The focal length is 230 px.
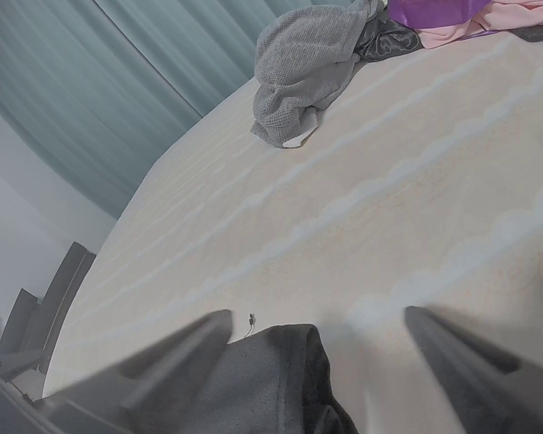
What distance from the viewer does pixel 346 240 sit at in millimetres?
144

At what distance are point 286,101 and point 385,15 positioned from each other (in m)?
0.216

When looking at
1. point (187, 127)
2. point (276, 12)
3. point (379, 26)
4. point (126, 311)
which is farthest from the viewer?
point (187, 127)

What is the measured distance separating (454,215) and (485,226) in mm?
18

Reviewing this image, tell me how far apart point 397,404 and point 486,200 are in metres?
0.108

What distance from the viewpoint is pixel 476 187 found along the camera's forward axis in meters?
0.098

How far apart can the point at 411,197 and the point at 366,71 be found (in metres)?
0.242

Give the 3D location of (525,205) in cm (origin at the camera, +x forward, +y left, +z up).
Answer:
(7.4, -12.2, 0.3)

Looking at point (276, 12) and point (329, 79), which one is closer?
point (329, 79)

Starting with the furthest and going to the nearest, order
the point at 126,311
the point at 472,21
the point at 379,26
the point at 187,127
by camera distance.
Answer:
the point at 187,127
the point at 126,311
the point at 379,26
the point at 472,21

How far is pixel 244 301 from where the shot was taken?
0.175m

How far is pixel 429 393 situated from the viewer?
70 mm

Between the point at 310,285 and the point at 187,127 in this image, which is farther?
the point at 187,127

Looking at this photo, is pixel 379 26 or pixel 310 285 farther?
pixel 379 26

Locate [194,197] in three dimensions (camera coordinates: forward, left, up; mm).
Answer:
(401, 132, 32)

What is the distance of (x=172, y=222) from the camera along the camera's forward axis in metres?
0.405

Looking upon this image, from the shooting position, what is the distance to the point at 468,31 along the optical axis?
0.529 ft

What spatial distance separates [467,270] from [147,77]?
181.9 cm

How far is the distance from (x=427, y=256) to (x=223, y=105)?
1062 millimetres

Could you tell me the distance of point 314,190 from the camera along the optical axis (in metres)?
0.194

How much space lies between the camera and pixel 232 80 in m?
1.347

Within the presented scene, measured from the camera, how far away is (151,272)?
1.128ft

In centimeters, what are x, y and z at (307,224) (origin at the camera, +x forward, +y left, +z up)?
(17.7, -2.7, -0.6)
